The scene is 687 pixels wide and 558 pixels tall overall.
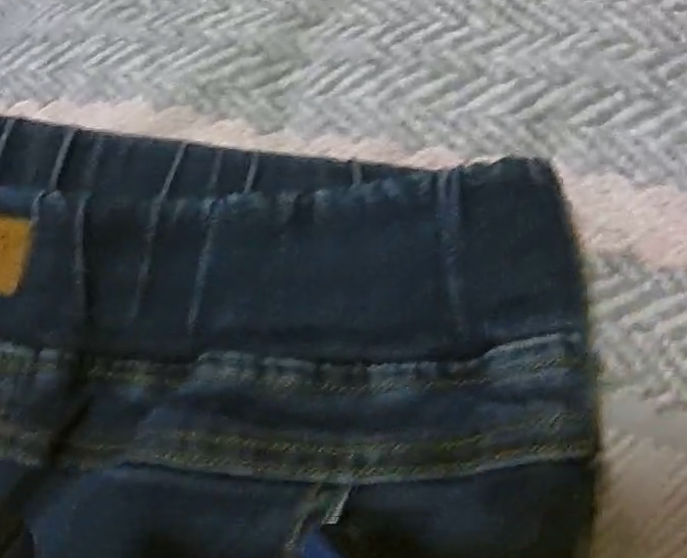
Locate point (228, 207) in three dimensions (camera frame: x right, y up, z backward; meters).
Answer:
(-0.034, 0.021, -0.222)

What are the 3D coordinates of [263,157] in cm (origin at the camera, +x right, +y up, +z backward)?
(-2.4, 3.7, -23.0)

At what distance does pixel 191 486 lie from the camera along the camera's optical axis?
19.8 cm

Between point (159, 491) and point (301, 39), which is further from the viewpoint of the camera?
point (301, 39)

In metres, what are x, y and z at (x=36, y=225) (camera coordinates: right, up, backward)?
(-0.096, 0.018, -0.225)

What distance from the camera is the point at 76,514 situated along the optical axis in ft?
0.65

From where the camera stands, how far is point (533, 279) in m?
0.21

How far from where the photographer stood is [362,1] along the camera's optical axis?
27.3 centimetres

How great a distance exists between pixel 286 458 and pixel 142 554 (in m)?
0.05

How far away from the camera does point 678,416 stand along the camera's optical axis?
0.20 metres

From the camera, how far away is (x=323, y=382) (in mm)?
207

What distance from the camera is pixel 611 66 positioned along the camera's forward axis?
0.777ft

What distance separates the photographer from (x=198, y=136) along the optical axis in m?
0.27

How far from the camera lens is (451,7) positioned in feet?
0.86

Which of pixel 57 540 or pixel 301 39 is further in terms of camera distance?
pixel 301 39

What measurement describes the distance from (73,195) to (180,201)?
36mm

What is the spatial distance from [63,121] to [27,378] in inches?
4.76

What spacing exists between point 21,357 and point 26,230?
0.137ft

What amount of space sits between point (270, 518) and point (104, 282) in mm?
86
